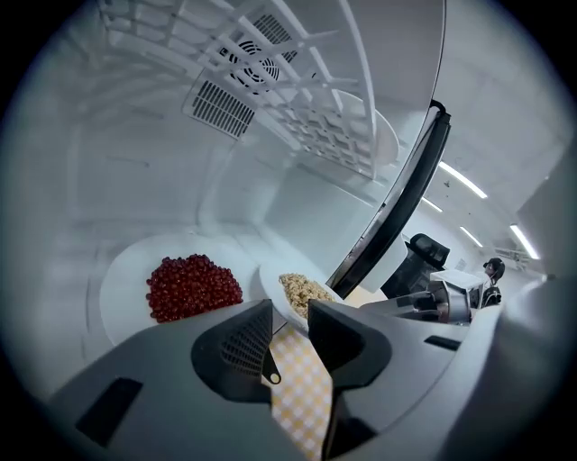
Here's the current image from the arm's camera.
For the spot at (x=294, y=202) and the spot at (x=338, y=131), which is farther from the camera? Answer: spot at (x=294, y=202)
How much larger is the depth of the spot at (x=293, y=239) than that of the spot at (x=277, y=344)? [mm] Digits only. Answer: 134
is the spot at (x=380, y=137) closer than 41 millimeters to the camera
(Y/N) Answer: N
Depth check: is the spot at (x=294, y=258) in front of the spot at (x=243, y=267) from the camera's point of view? (Y/N) Answer: N
distance the spot at (x=338, y=131) and the spot at (x=380, y=137)
[mm] Digits only. Answer: 47
how far apart the spot at (x=243, y=267) and the spot at (x=294, y=202)
[mm] Digits only. Answer: 183
Distance between the spot at (x=293, y=239) and the spot at (x=277, y=344) please
[mm] Digits only. Answer: 200
